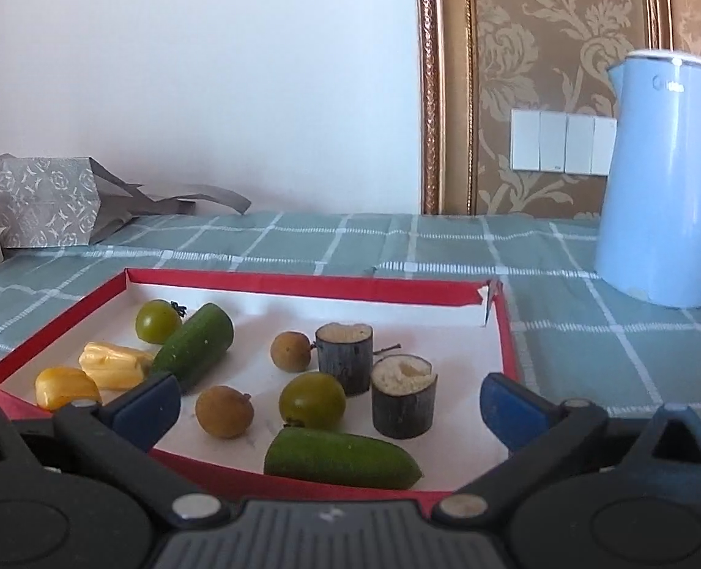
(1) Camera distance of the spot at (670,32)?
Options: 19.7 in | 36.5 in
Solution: 19.7 in
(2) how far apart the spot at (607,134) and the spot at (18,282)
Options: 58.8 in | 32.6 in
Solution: 32.6 in
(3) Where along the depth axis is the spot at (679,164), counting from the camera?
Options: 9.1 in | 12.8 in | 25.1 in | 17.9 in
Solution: 12.8 in
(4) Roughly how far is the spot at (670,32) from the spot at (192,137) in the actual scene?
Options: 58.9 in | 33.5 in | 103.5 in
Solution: 33.5 in
